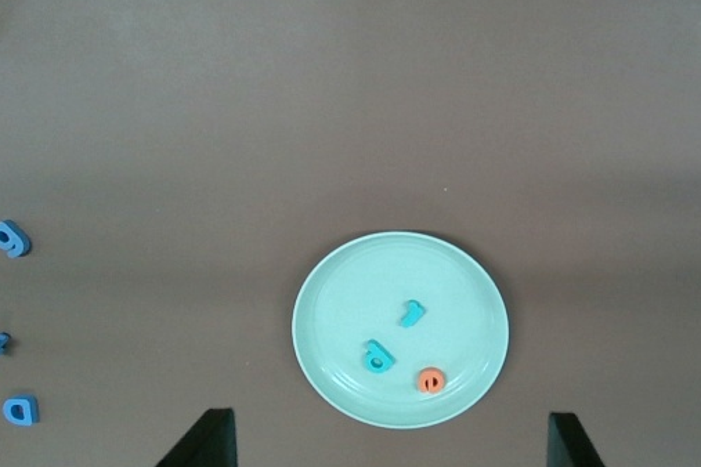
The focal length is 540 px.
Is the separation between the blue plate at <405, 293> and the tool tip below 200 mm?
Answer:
no
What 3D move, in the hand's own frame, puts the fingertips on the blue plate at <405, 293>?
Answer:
left by 10 mm, down by 39 mm, forward by 335 mm
